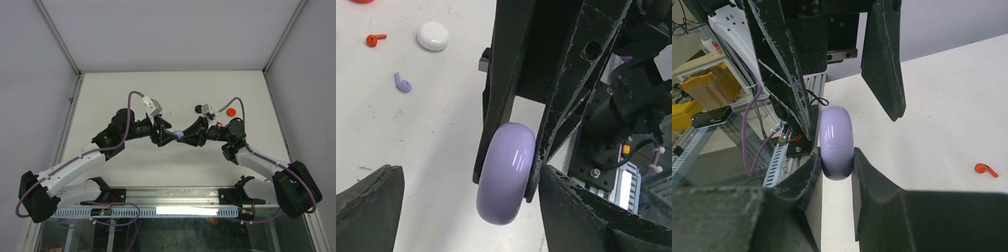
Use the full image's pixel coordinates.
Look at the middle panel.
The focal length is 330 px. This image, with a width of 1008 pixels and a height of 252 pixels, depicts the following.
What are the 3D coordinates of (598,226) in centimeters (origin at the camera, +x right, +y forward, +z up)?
(2.3, 8.2, -2.4)

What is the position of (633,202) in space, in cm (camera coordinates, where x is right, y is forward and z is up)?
(18.8, 49.9, -11.2)

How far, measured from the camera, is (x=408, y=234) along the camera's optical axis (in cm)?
35.4

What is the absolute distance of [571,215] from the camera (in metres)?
0.101

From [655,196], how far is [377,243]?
19.66 inches

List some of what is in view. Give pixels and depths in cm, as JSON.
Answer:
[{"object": "red earbud", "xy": [375, 39], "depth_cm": 45.1}, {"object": "white round case", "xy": [433, 36], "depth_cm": 48.7}, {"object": "lavender earbud", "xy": [402, 81], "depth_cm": 43.4}]

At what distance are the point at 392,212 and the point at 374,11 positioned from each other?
0.441 m

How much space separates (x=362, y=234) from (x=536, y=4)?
0.461 feet

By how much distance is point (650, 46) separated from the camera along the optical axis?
0.920 feet

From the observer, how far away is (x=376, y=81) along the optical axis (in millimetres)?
430

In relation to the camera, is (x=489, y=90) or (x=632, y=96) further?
(x=632, y=96)

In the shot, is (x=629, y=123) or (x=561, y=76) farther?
(x=629, y=123)

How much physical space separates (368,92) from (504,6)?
0.310 meters

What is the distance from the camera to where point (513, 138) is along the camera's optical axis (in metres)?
0.150

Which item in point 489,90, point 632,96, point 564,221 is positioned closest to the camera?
point 564,221

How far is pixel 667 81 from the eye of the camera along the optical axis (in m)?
0.402

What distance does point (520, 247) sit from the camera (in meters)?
0.398

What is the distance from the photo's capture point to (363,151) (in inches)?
14.86
